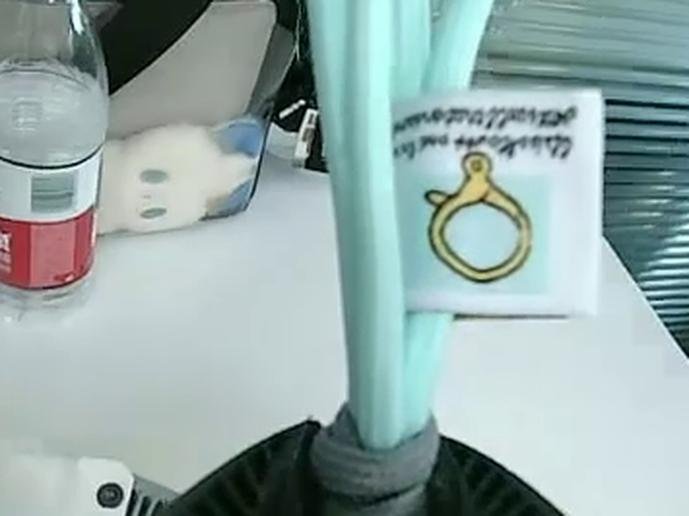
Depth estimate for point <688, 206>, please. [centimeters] Approximately 116.7 cm.
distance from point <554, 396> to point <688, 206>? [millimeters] Approximately 683 mm.
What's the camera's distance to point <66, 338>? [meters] Approximately 0.517 m.
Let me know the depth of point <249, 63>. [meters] Approximately 0.554 m.
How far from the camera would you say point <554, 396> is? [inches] Approximately 23.2 in.
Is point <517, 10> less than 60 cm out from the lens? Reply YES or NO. NO.
